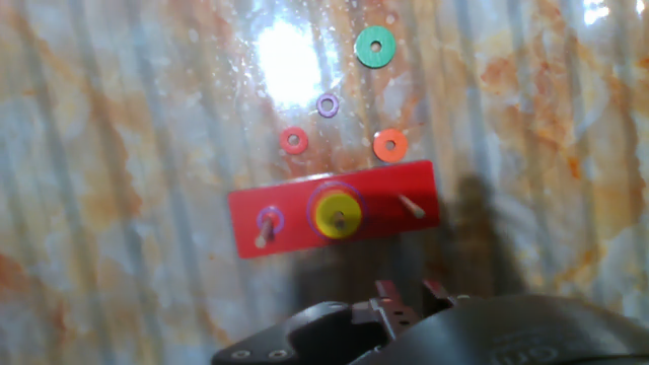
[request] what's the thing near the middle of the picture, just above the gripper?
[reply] it's a red board with three pegs sticking up from it.
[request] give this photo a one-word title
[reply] rings
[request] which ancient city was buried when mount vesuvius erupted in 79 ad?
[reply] pompeii was buried by the eruption, along with nearby herculaneum.
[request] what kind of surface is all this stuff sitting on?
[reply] a shiny, marble-patterned surface
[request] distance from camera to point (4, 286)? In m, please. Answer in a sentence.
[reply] Looking through the camera, point (4, 286) is about 0.404 m away.
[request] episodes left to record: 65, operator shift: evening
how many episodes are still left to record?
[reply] there are 65 episodes left to record.
